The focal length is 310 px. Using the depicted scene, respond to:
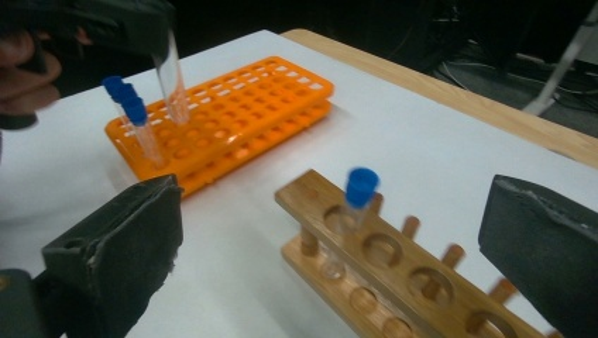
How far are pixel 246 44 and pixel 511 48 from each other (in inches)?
55.67

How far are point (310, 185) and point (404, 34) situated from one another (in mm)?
1500

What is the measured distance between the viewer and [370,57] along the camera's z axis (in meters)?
0.581

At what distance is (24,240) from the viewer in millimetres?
286

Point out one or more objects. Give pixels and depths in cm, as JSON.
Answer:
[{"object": "orange rack", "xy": [233, 120], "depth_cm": 33.1}, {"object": "wooden rack", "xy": [394, 275], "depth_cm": 16.0}]

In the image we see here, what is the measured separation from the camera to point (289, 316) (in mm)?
229

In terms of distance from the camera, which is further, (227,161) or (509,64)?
(509,64)

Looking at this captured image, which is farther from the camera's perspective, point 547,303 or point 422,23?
point 422,23

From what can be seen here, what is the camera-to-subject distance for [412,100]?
433mm

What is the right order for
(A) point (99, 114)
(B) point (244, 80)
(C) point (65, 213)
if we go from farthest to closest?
(A) point (99, 114), (B) point (244, 80), (C) point (65, 213)

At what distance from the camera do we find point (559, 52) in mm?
1725

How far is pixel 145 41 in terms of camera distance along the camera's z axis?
16.6 cm

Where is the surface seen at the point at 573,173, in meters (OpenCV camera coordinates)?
(0.291, 0.006, 0.322)

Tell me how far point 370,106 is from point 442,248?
0.742 feet

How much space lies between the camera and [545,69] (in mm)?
1746

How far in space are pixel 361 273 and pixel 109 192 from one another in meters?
0.286

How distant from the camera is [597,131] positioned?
134.4 cm

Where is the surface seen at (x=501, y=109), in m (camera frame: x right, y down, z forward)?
(0.297, -0.087, 0.446)
